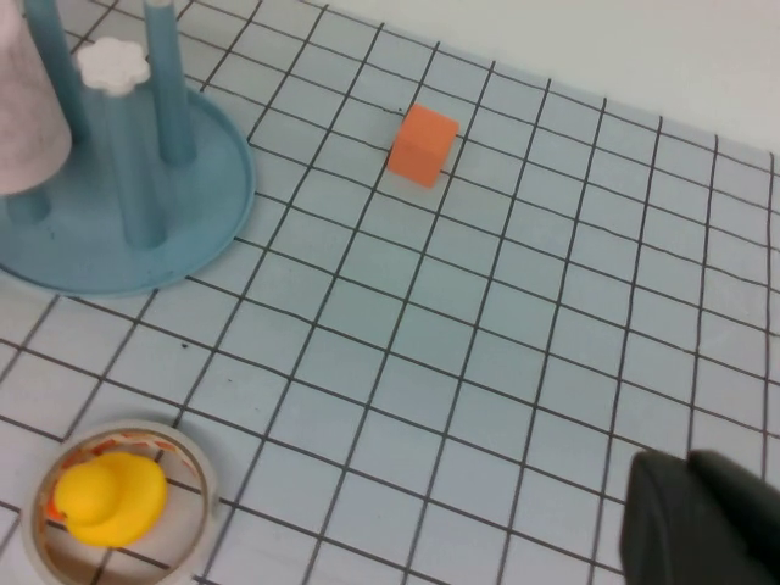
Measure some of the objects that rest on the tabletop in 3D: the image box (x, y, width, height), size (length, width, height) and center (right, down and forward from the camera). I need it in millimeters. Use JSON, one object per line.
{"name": "orange block", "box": [388, 105, 70, 83], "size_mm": [38, 37, 35], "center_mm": [22, -100, 520]}

